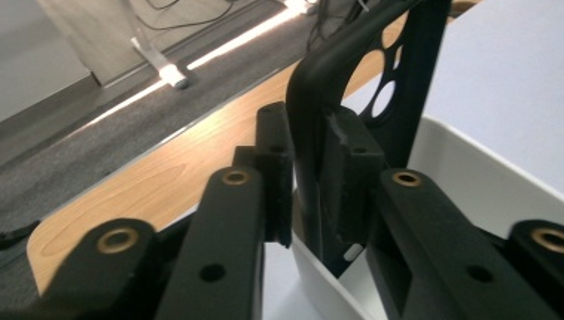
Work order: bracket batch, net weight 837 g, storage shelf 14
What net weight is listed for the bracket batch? The listed net weight is 837 g.
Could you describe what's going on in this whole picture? A pair of black gripper fingers is closed around a dark object with oval cutouts, at the edge of a white container. Below and behind are a wood-edged table with a pale top and a grey floor crossed by streaks of bright light.
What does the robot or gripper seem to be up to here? Moving a black object into or out of a container
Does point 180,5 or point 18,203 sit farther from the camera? Point 180,5.
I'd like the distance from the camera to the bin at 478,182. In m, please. Roughly 0.158 m.
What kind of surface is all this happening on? A pale tabletop with a wood-look edge
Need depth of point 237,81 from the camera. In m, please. Roughly 1.426 m.
